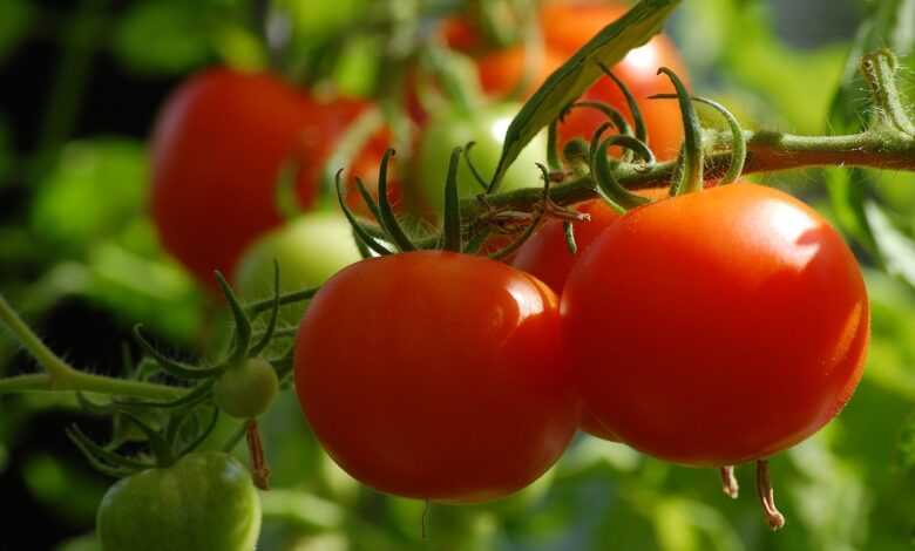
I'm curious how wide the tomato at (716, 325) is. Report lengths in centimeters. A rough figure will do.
6 cm
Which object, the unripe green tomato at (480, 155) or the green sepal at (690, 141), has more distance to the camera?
the unripe green tomato
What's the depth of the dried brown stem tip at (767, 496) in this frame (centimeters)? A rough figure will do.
51 cm
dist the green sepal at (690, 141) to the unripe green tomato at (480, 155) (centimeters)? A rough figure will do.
25 cm
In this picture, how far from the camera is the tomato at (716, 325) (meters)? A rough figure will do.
0.49 m
